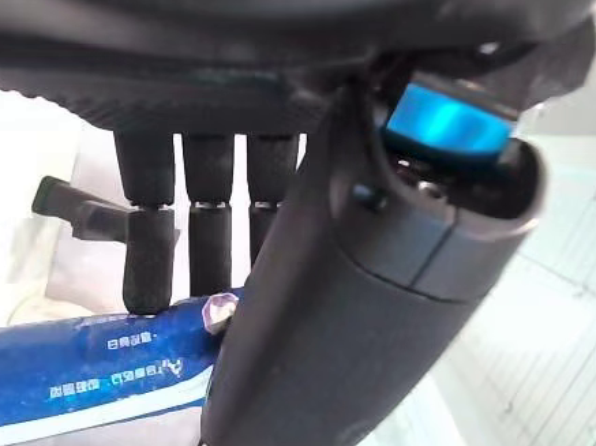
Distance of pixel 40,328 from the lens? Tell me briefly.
From where the picture was taken, pixel 40,328 is about 0.09 m away.
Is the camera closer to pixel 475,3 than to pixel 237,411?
Yes.
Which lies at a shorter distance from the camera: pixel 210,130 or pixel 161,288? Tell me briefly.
Of pixel 210,130 and pixel 161,288, the lower depth value goes to pixel 210,130.
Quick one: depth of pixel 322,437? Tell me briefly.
The camera sees pixel 322,437 at a depth of 0.07 m.
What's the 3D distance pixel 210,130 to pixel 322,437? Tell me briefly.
Between pixel 210,130 and pixel 322,437, the distance is 0.06 m.
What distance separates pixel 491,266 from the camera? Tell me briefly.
The depth of pixel 491,266 is 0.05 m.
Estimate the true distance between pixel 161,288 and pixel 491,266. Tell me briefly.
The 3D distance between pixel 161,288 and pixel 491,266 comes to 0.09 m.
